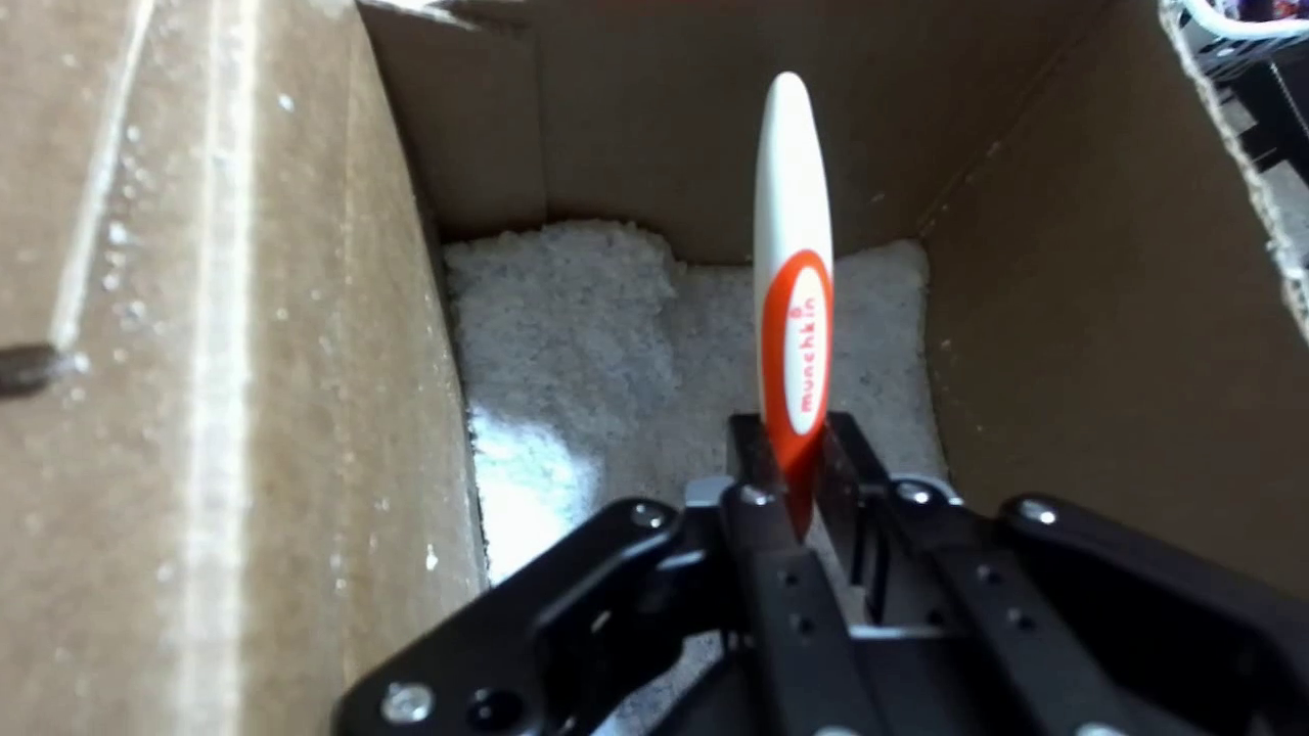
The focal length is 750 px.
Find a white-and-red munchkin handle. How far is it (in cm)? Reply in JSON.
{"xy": [793, 218], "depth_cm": 14.7}
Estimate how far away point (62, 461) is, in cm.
6.5
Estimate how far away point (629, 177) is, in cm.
18.8
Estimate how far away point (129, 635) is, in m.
0.062
